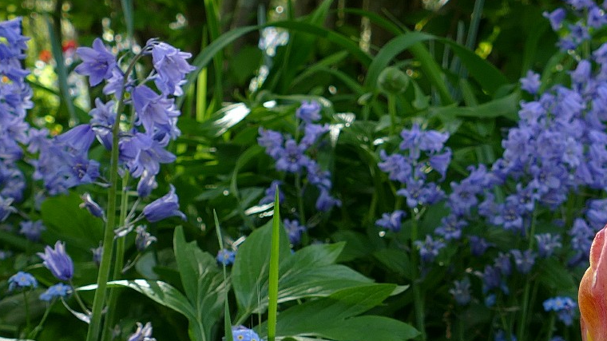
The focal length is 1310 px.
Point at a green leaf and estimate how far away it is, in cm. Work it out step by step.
Position in the image: (345, 319)
Endpoints: (279, 319), (417, 330)
Size in the image = sqrt((417 - 279)^2 + (330 - 319)^2) = 138 px
Physical size ≈ 7.7 cm
Distance = focal length * physical size / size in the image = 1310 * 7.7 / 138 = 73.1 cm
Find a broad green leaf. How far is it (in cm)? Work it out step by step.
Position in the image: (292, 271)
Endpoints: (232, 273), (369, 279)
Size in the image = sqrt((369 - 232)^2 + (279 - 273)^2) = 137 px
Physical size ≈ 8.0 cm
Distance = focal length * physical size / size in the image = 1310 * 8.0 / 137 = 76.5 cm
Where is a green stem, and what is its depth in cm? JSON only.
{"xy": [109, 253], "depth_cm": 70.8}
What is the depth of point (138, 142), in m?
0.715
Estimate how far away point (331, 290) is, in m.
0.754
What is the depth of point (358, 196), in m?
1.090
